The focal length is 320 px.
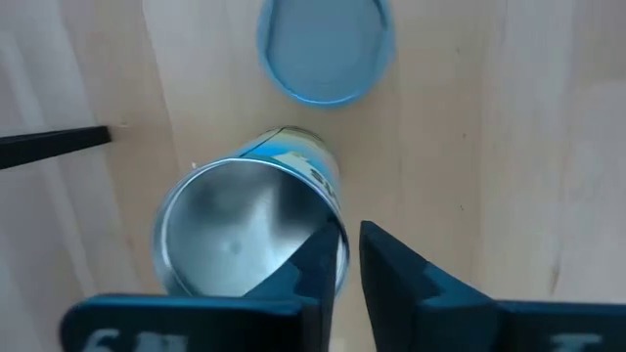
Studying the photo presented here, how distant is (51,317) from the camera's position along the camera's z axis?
241 mm

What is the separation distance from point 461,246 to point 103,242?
0.245 m

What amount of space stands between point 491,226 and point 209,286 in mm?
175

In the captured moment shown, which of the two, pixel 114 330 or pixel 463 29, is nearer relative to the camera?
pixel 114 330

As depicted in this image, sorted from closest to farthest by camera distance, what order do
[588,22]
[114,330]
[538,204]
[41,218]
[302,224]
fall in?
[114,330] → [302,224] → [588,22] → [538,204] → [41,218]

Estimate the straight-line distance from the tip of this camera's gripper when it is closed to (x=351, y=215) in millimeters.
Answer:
96

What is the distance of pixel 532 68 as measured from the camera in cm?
17.4

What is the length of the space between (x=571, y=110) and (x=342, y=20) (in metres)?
0.142

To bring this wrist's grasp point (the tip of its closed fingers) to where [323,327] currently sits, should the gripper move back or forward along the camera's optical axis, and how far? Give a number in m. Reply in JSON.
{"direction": "back", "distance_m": 0.051}

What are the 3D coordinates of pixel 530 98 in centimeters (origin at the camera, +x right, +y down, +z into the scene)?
(12.2, -4.6, 17.9)

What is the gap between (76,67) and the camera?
0.620 feet

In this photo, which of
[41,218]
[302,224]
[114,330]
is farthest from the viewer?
[41,218]

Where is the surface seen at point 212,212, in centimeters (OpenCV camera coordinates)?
(-3.5, 1.1, 10.9)

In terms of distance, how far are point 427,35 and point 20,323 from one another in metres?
0.356

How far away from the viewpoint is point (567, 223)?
0.647 feet

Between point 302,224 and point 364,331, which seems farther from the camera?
point 364,331

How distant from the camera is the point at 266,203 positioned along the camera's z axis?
0.113 meters

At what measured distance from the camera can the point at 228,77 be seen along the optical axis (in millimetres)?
186

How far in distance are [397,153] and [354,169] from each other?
28 mm

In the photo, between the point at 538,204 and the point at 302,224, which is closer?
the point at 302,224

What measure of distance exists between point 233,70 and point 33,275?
0.215m

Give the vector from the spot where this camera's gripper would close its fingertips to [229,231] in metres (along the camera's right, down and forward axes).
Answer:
(-0.041, -0.001, 0.002)

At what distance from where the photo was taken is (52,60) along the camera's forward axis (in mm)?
189

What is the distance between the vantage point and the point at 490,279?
0.692 feet

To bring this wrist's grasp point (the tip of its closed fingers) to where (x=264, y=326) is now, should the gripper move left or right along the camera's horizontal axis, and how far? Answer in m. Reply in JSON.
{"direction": "left", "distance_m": 0.016}

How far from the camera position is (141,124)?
196mm

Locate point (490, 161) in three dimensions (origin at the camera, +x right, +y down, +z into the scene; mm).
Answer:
(105, -11, 190)
